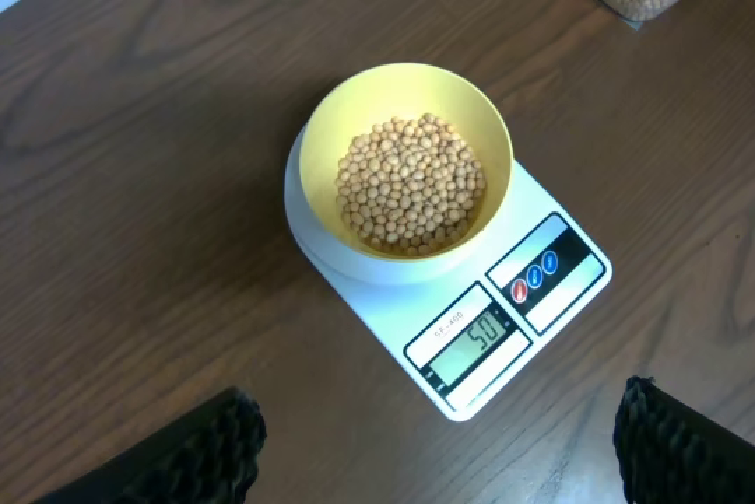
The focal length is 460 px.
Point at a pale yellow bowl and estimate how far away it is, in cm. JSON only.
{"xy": [403, 90], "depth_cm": 28.2}
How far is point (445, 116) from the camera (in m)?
0.295
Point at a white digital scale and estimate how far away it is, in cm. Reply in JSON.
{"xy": [462, 317], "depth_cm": 29.6}
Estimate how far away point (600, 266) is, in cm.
31.1
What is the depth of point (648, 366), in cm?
31.3
